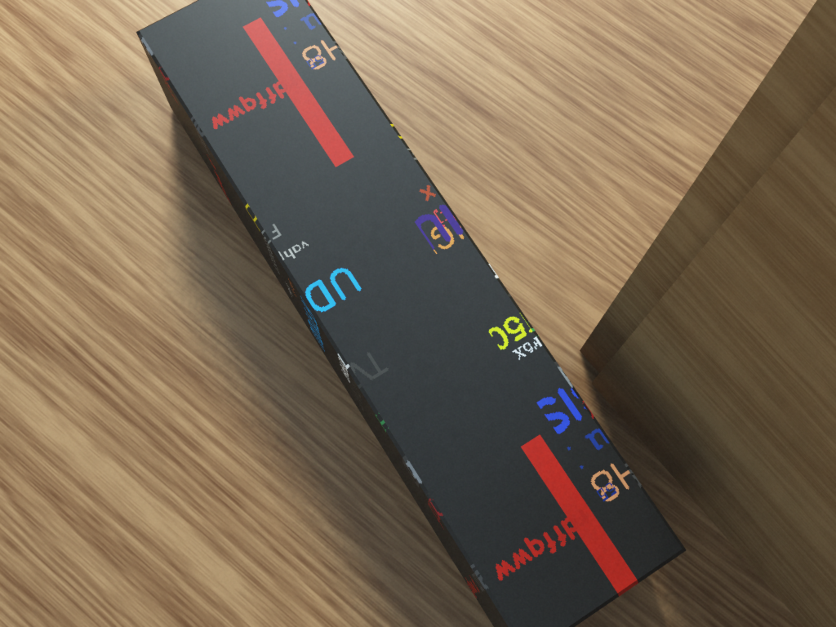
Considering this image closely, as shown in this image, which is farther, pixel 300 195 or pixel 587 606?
pixel 300 195

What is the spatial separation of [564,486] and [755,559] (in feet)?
0.211

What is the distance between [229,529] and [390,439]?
0.059m

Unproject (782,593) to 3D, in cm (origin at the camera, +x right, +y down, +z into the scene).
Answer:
(9.1, 7.0, 24.6)

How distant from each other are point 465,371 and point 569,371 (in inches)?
2.05

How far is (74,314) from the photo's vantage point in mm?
269

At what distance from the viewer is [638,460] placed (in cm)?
26.0

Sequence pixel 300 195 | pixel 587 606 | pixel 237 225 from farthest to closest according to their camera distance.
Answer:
pixel 237 225 → pixel 300 195 → pixel 587 606

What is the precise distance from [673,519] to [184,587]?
0.127 m

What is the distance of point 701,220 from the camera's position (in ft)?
0.555

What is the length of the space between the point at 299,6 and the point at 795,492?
0.543ft

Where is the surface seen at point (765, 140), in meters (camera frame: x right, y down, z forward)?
(0.049, -0.025, 0.140)

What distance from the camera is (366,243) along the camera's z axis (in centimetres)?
23.3

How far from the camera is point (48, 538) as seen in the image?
0.252 m

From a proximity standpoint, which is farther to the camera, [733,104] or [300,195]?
[733,104]

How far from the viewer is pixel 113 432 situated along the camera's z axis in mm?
260

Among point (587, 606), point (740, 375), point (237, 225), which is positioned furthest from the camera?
point (237, 225)

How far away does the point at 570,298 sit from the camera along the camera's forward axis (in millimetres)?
273

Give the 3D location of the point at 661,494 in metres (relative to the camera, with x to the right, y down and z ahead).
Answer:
(0.064, 0.047, 0.258)

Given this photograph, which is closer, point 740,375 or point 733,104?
point 740,375

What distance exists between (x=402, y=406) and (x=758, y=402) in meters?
0.077

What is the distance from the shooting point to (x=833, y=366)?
0.156 m

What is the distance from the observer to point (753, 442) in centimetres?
20.1
